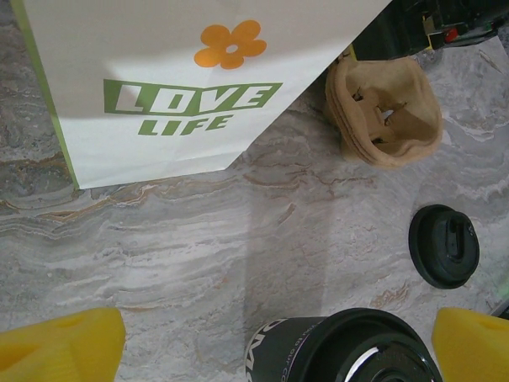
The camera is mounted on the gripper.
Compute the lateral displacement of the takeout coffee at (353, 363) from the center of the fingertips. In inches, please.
1.3 inches to the right
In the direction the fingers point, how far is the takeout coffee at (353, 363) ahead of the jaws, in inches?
1.2 inches
